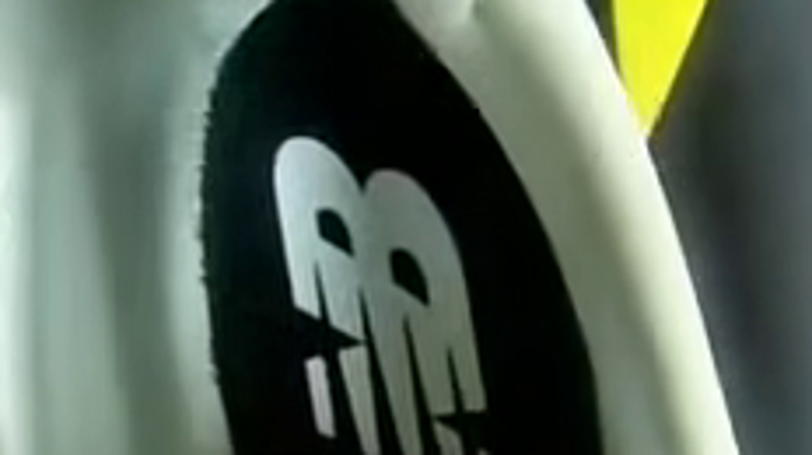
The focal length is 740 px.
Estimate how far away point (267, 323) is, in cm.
11.4
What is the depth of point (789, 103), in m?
0.14
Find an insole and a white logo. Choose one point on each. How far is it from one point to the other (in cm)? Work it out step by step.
Insole: at (404, 379), depth ≈ 11.4 cm
White logo: at (376, 271), depth ≈ 11.3 cm
Gap across the image ≈ 1.8 cm
Depth gap = 11.4 - 11.3 = 0.1 cm
Distance = √(gap across the image² + depth gap²) = √(1.8² + 0.1²) = 1.8 cm
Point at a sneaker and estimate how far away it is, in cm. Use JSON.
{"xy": [295, 236], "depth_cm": 11.3}
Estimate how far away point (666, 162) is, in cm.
13.8
